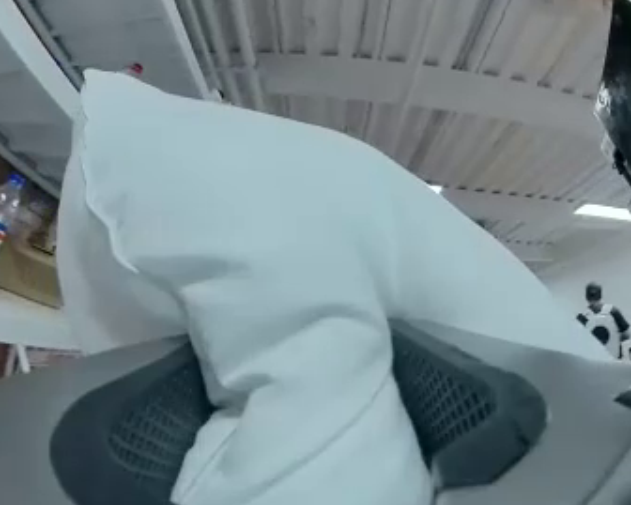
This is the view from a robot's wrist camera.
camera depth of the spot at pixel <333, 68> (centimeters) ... 172
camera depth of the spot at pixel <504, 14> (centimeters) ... 119
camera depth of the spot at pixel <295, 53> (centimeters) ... 176
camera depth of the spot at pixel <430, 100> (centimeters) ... 170
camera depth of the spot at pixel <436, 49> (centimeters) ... 157
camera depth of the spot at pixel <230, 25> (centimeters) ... 154
